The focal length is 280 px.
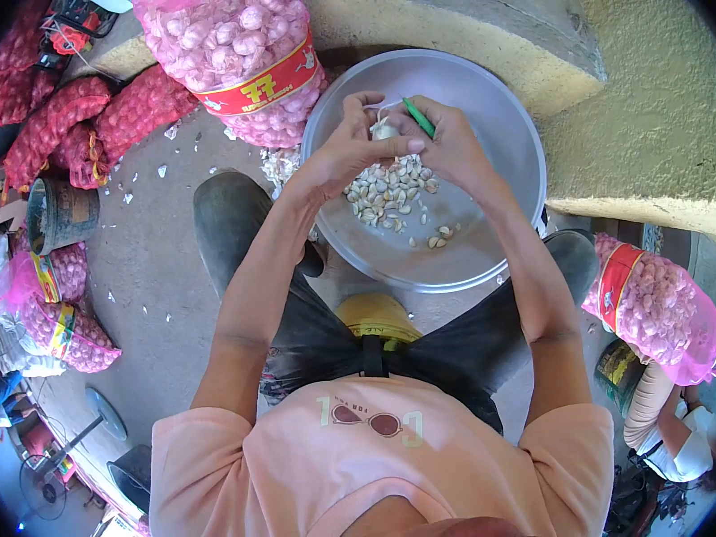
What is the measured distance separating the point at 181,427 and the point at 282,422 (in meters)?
0.09

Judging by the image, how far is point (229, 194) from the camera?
1.028ft

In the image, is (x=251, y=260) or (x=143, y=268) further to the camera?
(x=143, y=268)

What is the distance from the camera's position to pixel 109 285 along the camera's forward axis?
836 millimetres

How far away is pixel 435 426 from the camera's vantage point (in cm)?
20.5

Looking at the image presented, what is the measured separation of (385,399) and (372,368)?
4.10 inches

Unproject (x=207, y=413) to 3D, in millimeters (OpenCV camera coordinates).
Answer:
(-131, 125, 189)

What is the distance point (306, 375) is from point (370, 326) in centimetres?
16.3

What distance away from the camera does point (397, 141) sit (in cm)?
25.1

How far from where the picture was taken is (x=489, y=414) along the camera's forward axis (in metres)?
0.37

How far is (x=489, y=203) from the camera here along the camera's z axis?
0.841 ft

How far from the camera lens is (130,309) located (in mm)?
854

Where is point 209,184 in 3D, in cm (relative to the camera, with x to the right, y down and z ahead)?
(-19.1, -10.8, 30.8)

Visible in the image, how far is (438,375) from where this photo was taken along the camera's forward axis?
1.334 feet

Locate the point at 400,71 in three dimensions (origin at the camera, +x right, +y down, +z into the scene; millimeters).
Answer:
(103, -487, 552)

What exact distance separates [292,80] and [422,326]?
744mm

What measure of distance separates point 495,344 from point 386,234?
1.560 feet

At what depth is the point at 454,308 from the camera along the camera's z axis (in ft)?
2.70

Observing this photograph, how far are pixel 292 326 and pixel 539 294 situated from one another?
12.81 inches
